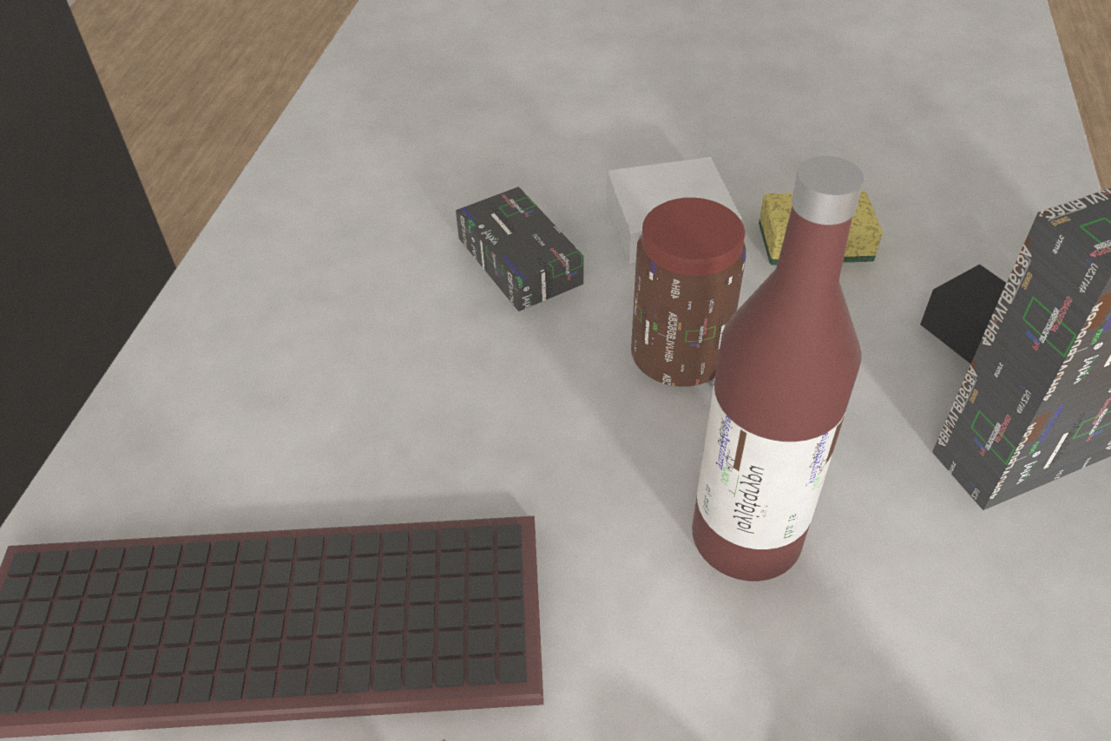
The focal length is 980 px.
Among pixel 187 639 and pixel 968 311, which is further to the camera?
pixel 968 311

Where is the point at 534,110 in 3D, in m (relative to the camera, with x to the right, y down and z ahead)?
(-0.022, -0.273, 1.025)

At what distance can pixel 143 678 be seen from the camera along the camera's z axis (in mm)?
591

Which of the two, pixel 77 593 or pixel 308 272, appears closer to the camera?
pixel 77 593

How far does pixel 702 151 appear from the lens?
971mm

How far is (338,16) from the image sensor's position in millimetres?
3083

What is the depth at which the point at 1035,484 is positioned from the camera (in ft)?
2.254

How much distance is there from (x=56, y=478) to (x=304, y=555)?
21.4cm

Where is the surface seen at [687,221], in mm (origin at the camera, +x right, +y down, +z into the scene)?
(94, -106, 692)

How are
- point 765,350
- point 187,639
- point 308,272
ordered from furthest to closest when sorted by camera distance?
point 308,272 > point 187,639 > point 765,350

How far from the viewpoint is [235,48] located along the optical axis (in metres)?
2.966

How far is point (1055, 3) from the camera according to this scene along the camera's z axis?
3055mm

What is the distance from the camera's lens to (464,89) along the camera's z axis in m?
1.054

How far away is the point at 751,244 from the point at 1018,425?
0.319m

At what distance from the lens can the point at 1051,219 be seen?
54.4 centimetres

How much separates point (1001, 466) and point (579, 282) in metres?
0.363

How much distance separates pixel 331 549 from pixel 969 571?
1.395 feet
